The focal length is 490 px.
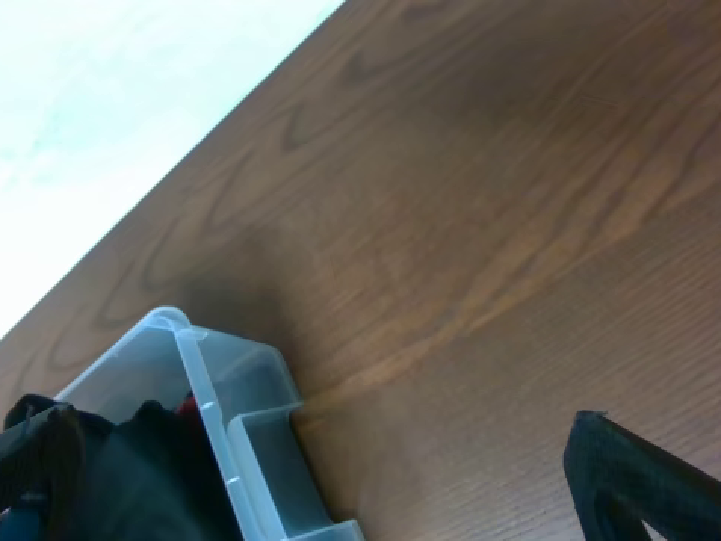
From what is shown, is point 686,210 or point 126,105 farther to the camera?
point 126,105

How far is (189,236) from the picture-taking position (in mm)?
546

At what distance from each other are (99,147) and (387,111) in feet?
1.024

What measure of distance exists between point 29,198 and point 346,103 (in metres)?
0.369

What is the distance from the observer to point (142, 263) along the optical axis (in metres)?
0.576

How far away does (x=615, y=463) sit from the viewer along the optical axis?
3.24 inches

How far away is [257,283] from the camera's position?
0.488m

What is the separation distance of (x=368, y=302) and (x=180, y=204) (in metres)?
0.277

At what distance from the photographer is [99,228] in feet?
1.997

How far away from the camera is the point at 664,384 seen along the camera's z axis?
32.2cm

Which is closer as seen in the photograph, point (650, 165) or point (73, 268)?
point (650, 165)

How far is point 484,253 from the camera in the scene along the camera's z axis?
38.9cm

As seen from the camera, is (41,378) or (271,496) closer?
(271,496)

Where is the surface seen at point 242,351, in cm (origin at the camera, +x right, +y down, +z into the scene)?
(-10.0, 6.8, 40.9)

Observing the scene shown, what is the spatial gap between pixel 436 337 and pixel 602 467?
1.014 ft

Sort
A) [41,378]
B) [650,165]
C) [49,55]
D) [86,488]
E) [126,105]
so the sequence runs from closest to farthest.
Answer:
1. [86,488]
2. [650,165]
3. [49,55]
4. [126,105]
5. [41,378]

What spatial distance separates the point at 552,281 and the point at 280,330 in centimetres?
24.2

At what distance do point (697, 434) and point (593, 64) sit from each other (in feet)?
0.863

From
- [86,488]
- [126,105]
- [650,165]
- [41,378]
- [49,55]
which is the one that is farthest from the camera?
[41,378]

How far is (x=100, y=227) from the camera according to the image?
1.993 feet

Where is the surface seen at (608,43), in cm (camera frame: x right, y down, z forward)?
(18.3, -16.9, 37.4)

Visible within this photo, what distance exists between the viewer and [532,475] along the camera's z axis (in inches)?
13.62

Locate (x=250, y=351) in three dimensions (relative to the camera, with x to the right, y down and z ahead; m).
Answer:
(-0.097, 0.071, 0.423)
